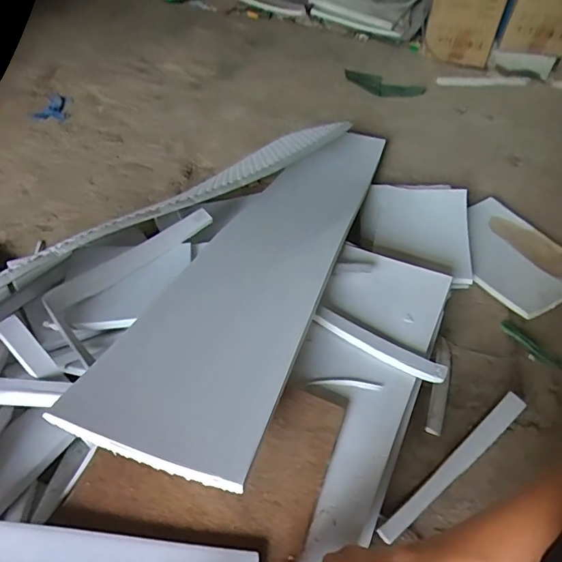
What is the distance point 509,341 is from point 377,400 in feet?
1.00

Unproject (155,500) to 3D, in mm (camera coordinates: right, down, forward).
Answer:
(-123, 216, 463)

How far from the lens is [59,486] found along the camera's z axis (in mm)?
493

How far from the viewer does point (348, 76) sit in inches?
50.58

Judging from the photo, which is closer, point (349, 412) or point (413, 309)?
point (349, 412)

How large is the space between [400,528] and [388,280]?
322mm

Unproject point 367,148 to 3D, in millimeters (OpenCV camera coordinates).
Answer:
(185, -285, 1010)

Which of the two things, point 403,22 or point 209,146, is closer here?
point 209,146

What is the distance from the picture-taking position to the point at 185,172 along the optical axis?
3.128ft

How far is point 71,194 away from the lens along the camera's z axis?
876mm

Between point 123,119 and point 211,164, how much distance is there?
240mm

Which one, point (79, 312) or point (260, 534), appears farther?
point (79, 312)

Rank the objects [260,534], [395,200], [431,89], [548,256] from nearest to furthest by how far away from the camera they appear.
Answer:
[260,534] < [548,256] < [395,200] < [431,89]

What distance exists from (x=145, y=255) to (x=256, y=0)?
116.7cm

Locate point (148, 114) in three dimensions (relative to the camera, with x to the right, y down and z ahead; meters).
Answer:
(-0.305, -0.381, 1.080)

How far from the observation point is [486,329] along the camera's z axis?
75.1 cm

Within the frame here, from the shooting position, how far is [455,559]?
31.9 cm

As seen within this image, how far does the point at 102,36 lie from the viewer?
1159mm

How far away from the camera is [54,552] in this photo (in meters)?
0.41

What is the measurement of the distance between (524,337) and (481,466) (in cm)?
25.2

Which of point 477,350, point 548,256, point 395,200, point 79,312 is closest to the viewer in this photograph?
point 79,312

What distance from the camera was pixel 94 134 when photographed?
1015 mm

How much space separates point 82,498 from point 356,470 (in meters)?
0.28
